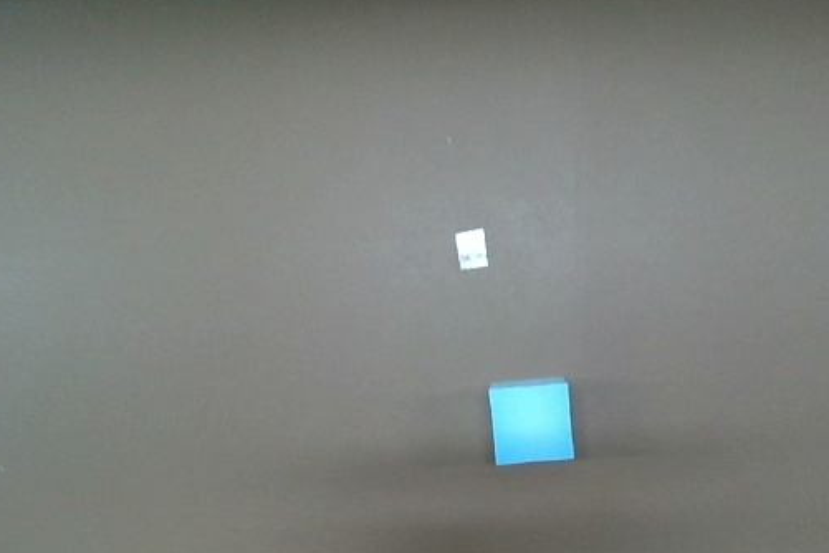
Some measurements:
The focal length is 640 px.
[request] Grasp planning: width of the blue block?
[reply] Just about 6.3 centimeters.
